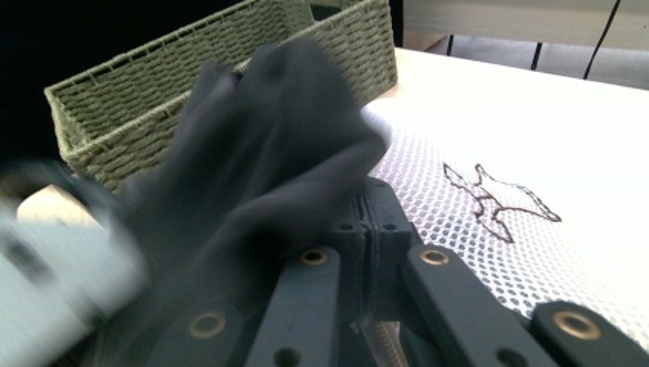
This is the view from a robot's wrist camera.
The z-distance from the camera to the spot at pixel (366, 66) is four hundred eight millimetres.
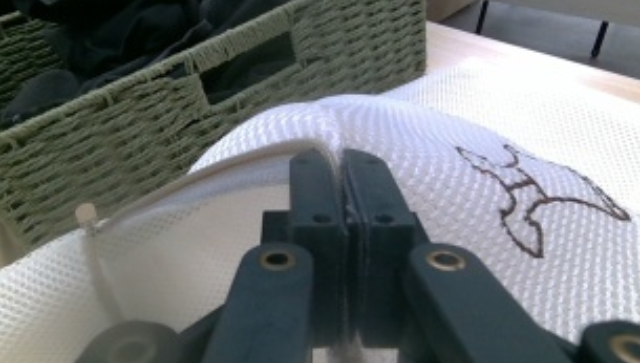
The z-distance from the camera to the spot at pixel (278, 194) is one hundred forty-seven millimetres.
